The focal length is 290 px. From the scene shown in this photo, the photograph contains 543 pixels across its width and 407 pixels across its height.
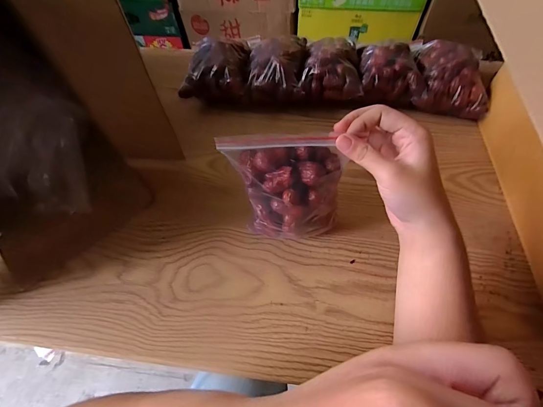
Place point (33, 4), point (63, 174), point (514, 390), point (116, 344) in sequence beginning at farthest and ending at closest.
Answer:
point (63, 174)
point (116, 344)
point (33, 4)
point (514, 390)

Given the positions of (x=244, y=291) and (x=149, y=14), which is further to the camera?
(x=149, y=14)

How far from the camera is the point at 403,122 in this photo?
258 millimetres

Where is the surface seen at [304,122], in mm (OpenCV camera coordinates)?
(60, -148, 529)

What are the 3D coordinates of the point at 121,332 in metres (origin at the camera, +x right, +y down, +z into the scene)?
(-0.174, 0.149, 0.335)

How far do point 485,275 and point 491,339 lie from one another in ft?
0.236

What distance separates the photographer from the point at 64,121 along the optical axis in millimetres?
384

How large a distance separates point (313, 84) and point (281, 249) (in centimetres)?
28.5

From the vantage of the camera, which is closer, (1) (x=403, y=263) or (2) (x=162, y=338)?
(1) (x=403, y=263)

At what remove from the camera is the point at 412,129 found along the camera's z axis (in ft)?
0.837

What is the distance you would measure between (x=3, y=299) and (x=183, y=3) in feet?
3.544

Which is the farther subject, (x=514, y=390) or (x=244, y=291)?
(x=244, y=291)

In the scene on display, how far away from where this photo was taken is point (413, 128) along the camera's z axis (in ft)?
0.836

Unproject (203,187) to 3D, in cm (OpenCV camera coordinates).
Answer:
(-10.4, -2.5, 44.4)

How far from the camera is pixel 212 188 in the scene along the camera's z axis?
44.5cm

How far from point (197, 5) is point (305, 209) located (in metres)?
1.062

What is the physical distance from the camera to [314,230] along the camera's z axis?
347 millimetres

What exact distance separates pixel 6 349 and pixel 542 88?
59.11 inches

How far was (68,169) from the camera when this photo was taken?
40.6 centimetres

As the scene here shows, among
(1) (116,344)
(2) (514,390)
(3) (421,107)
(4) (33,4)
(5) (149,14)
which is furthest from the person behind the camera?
(5) (149,14)

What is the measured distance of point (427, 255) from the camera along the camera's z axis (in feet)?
0.840

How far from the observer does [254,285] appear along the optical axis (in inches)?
14.05

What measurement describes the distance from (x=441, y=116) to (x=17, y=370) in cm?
146.0
